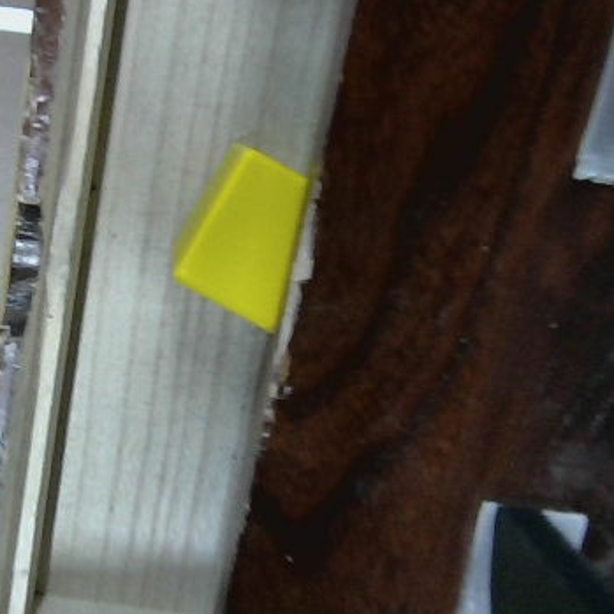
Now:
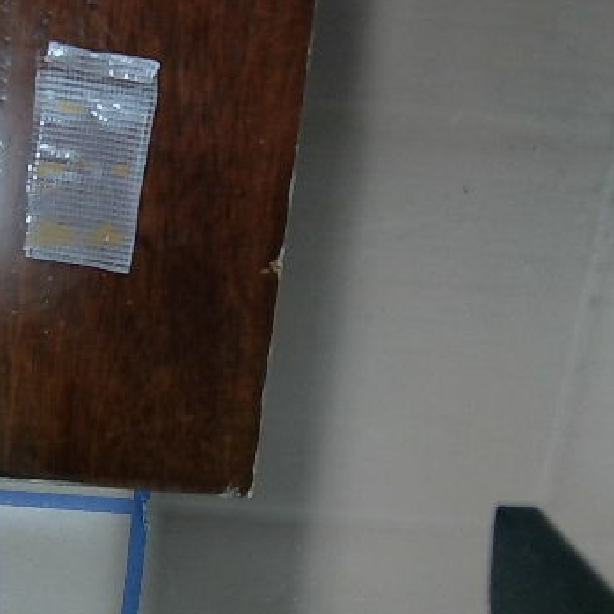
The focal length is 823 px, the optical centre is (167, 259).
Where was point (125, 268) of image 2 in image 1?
out of view
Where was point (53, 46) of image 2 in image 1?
out of view
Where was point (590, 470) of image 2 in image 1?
out of view
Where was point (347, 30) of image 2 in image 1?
out of view
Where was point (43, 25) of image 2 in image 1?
out of view
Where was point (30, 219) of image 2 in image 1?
out of view
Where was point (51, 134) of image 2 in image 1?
out of view
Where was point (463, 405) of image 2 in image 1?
out of view
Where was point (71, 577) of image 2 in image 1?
out of view
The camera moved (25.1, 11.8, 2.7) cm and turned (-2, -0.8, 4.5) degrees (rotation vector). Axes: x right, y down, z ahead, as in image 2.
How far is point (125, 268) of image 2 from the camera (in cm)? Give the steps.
Same point in image 1: out of view, so can't triangulate
Depth by eye ≈ 23.7 cm
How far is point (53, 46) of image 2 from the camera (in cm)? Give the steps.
Same point in image 1: out of view, so can't triangulate
Depth by eye ≈ 22.3 cm
